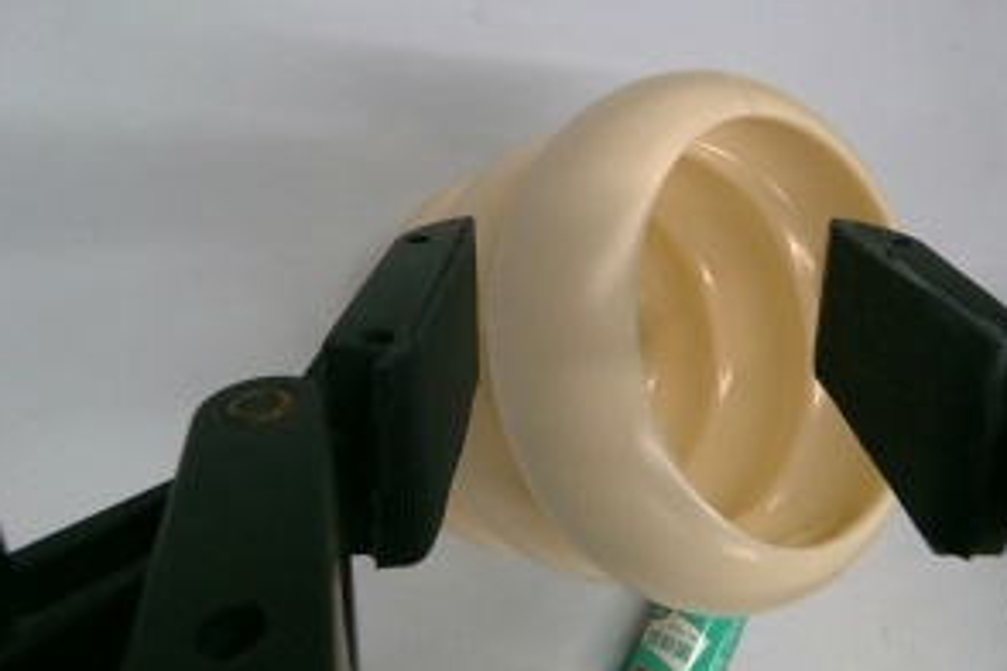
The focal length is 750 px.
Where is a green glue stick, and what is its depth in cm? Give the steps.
Location: (686, 641)
Endpoints: (642, 643), (738, 643)
Size in the image = 738 - 642 = 96 px
Real size ~ 2.7 cm
Depth = focal length * real size / size in the image = 750 * 2.7 / 96 = 21.1 cm
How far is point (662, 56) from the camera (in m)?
0.266
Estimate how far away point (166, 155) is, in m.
0.168
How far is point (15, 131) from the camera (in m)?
0.152
